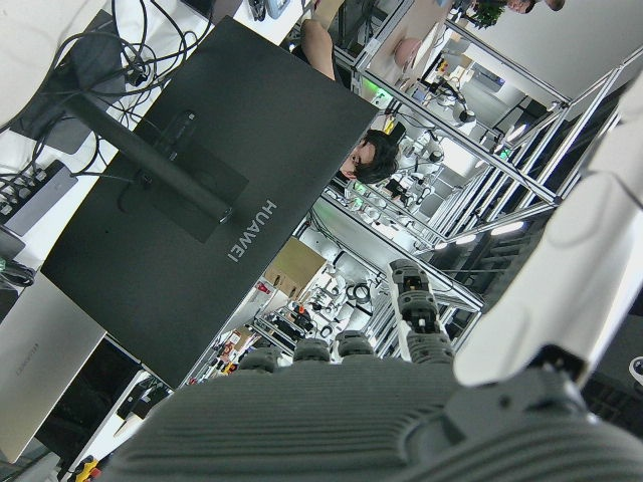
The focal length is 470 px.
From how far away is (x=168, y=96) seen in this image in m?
0.755

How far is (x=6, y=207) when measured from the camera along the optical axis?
27.50 inches

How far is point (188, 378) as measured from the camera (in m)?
0.710

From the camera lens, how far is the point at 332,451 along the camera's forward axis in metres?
0.076

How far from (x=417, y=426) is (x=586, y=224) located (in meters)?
0.044

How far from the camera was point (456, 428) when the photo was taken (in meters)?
0.074

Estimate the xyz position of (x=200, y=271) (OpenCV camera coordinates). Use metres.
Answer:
(-0.188, 0.042, 0.715)

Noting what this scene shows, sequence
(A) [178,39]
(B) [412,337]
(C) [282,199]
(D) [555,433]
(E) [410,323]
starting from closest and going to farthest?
1. (D) [555,433]
2. (B) [412,337]
3. (E) [410,323]
4. (C) [282,199]
5. (A) [178,39]

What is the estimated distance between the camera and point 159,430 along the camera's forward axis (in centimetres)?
8.3

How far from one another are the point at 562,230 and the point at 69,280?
0.810 meters

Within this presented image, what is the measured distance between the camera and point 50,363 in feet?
2.959

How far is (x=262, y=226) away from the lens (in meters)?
0.713

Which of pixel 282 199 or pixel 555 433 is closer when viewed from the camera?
pixel 555 433

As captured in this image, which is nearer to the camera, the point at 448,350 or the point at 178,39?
the point at 448,350

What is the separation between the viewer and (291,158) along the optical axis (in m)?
0.723

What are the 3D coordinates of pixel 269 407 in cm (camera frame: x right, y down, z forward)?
(-1.0, 3.0, 8.5)

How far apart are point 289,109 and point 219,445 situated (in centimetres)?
70.0

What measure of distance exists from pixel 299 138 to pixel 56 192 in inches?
16.32

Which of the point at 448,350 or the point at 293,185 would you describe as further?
the point at 293,185

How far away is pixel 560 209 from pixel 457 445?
0.144 ft

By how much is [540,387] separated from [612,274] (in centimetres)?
2.2

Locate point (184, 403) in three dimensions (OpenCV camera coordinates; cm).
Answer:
(-2.6, 3.0, 8.7)

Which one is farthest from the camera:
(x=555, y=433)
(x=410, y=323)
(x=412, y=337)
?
(x=410, y=323)
